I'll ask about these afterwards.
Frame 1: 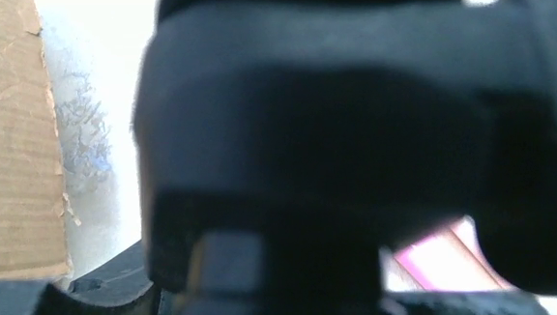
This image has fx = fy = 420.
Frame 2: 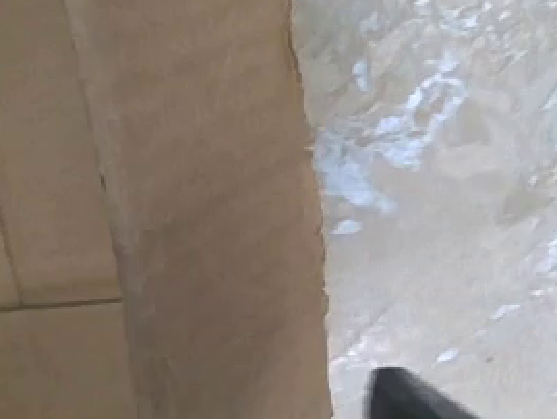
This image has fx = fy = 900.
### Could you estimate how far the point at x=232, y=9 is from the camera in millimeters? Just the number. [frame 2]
157

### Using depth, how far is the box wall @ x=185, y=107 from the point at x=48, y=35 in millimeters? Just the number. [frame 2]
130

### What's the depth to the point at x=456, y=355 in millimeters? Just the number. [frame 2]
289

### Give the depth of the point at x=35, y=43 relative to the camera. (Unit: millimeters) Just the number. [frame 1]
265

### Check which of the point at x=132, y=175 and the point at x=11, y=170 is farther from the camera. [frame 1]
point at x=132, y=175

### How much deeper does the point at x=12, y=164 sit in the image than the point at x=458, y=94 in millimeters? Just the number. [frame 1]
177

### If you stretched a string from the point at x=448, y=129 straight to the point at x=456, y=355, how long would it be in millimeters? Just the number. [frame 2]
73

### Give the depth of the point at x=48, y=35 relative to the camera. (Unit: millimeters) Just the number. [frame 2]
260

